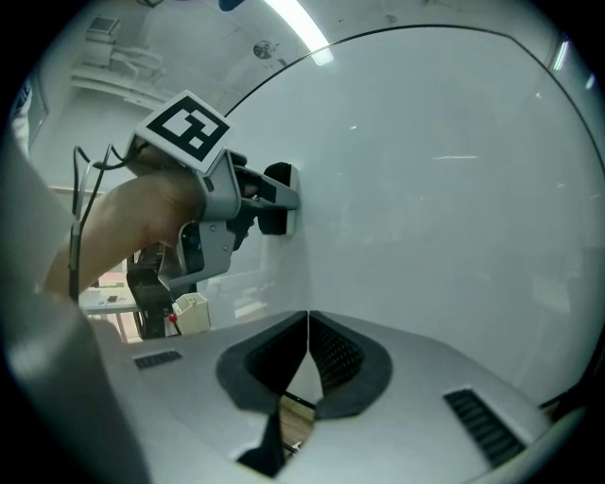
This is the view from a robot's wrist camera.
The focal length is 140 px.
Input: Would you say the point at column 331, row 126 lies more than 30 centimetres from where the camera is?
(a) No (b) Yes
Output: a
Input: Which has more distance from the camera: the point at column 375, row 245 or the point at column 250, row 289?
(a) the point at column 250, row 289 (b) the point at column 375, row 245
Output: a
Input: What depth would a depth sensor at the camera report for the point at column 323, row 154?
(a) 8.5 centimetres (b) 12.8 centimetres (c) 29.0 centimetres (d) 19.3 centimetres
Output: d
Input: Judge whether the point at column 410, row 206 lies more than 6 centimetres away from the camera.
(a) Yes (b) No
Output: a
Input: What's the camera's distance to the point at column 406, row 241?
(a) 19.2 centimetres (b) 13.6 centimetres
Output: b
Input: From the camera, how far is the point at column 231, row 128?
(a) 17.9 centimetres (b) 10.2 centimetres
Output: b
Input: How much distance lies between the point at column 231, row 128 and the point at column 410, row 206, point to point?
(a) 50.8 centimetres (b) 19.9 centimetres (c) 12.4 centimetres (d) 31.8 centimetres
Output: b
